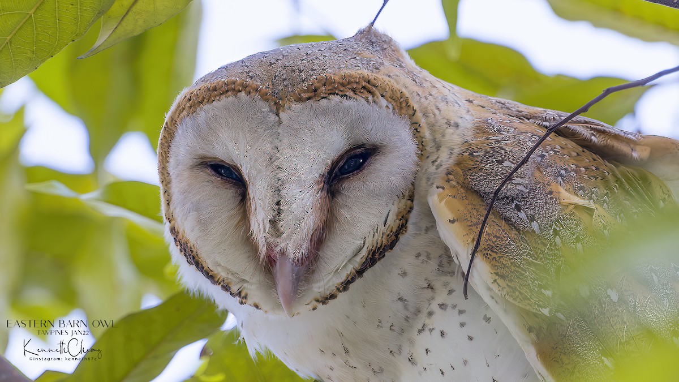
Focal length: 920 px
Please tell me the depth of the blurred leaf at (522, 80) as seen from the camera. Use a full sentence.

Along the camera's viewing axis, the blurred leaf at (522, 80) is 36.1 centimeters out.

